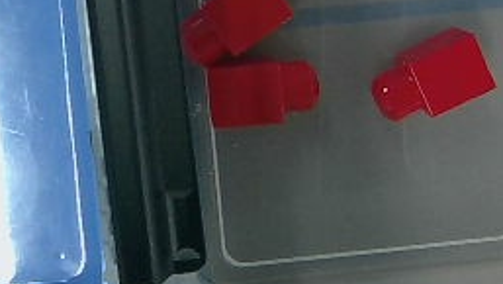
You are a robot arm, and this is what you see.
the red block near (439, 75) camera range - 465 millimeters.
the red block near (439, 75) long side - 58 millimeters.
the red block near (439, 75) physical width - 36 millimeters.
